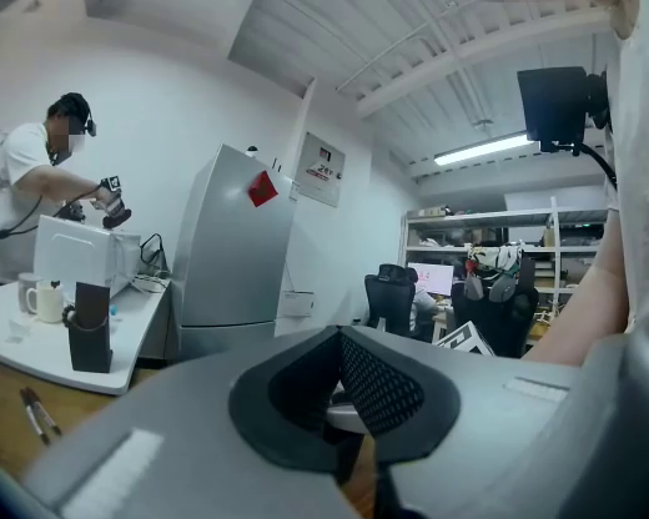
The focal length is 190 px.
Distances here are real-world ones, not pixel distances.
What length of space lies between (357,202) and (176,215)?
1587 mm

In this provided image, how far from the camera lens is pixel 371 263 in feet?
7.698

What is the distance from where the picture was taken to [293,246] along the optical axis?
4.775 ft

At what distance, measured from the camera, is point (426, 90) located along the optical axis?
1316 millimetres

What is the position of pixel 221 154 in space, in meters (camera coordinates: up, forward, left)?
(0.467, 0.726, 0.479)

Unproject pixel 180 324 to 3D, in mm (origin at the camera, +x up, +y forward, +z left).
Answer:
(-297, 709, 624)

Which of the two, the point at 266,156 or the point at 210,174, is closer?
the point at 210,174

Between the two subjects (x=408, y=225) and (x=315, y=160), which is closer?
(x=315, y=160)

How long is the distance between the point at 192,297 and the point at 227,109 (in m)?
1.506

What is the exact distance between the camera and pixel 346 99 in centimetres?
165.3

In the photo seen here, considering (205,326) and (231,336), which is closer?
(205,326)

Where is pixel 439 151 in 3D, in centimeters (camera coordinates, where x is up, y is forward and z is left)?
(159.3, 223.4, -172.3)

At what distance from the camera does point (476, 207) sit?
9.090 ft

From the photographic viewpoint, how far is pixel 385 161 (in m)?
2.444

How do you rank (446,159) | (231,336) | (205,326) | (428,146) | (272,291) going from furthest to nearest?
1. (428,146)
2. (446,159)
3. (272,291)
4. (231,336)
5. (205,326)

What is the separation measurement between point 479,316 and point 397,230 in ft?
6.758

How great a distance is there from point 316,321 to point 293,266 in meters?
0.546

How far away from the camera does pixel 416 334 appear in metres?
1.562

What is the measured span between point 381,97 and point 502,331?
7.222 ft

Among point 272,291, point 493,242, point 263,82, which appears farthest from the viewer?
point 493,242

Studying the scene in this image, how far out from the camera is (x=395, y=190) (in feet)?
8.596

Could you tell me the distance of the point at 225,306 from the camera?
2.769 feet

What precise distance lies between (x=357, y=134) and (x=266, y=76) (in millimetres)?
1139
